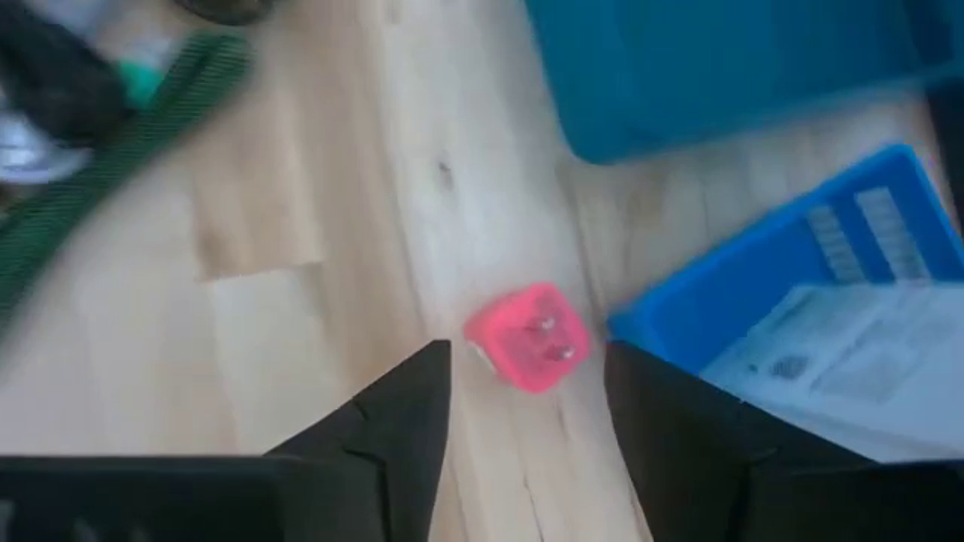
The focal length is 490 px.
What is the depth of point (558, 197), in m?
0.229
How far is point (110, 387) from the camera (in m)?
0.178
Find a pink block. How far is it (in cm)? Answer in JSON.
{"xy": [526, 337], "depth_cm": 17.8}
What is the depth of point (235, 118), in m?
0.197
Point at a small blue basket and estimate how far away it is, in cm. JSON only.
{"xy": [753, 286], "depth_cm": 24.5}
